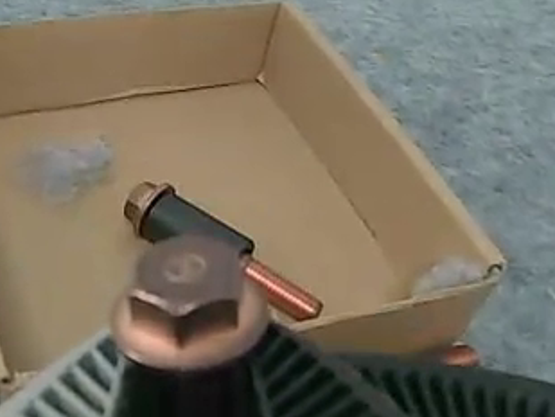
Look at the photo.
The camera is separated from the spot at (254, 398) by 10.1 centimeters.
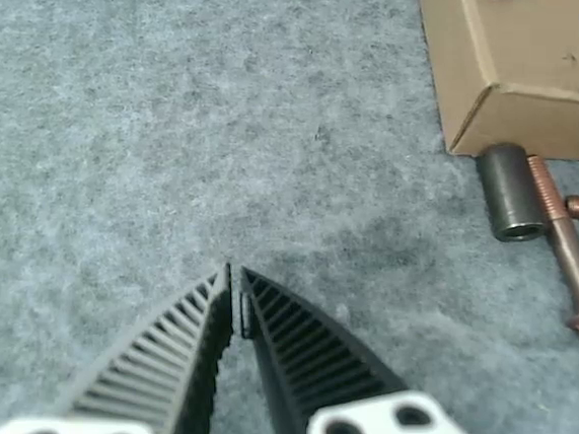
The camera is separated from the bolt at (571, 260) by 16.5 centimeters.
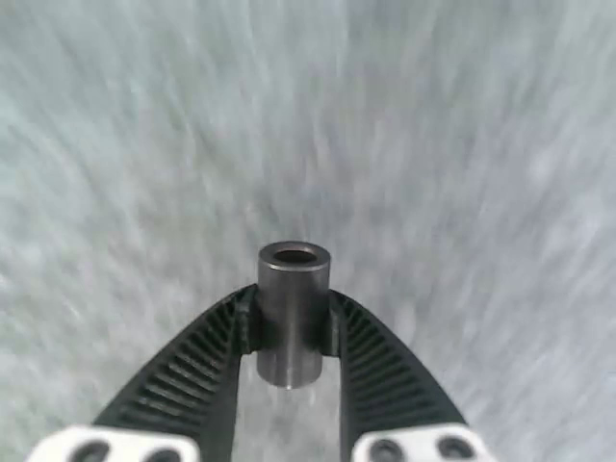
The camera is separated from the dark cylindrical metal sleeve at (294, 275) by 10.4 centimeters.
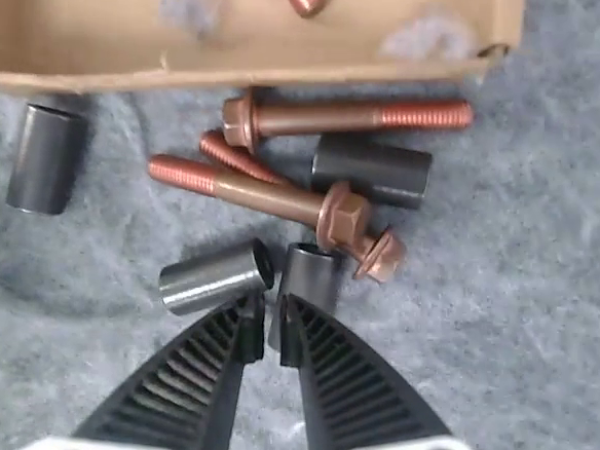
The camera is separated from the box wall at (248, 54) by 15.4 centimeters.
